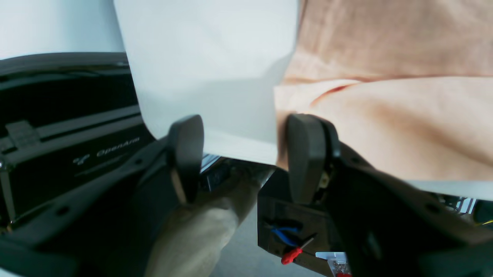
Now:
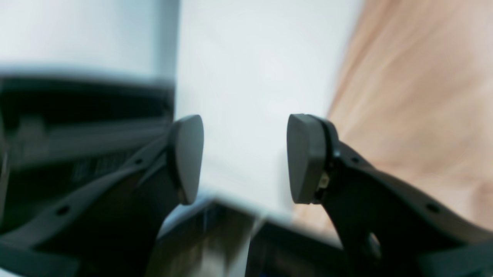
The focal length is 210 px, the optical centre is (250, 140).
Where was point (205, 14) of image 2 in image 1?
out of view
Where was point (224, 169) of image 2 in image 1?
hidden
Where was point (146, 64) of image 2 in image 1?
[103, 30]
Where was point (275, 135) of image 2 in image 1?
[243, 72]
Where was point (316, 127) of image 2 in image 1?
on the gripper
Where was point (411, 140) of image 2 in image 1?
[412, 34]
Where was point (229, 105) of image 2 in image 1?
[185, 47]
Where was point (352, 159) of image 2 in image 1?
on the gripper
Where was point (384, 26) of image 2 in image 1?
out of view
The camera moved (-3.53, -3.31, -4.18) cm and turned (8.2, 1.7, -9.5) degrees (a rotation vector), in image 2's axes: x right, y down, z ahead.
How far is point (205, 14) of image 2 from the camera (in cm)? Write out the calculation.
Same point in image 1: out of view, so can't triangulate
Depth by eye ≈ 28.5 cm
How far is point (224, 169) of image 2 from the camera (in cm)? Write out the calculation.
Same point in image 1: hidden, so can't triangulate
Depth by eye ≈ 30.5 cm
